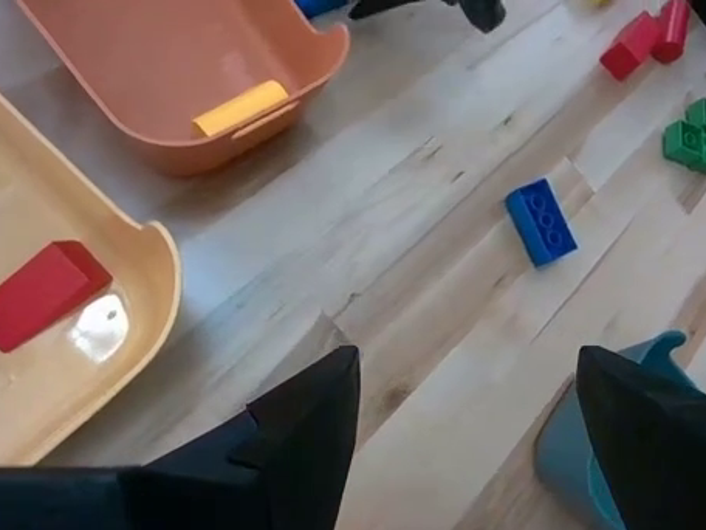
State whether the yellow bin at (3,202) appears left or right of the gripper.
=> left
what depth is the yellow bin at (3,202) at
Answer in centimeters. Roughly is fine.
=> 28
